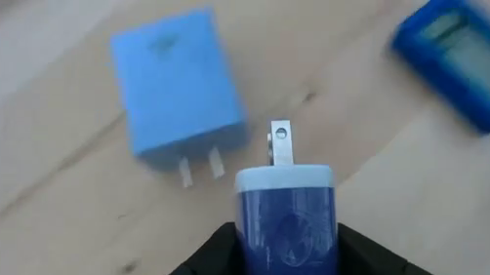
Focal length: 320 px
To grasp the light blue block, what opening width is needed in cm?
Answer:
I'd put it at 4.3 cm.
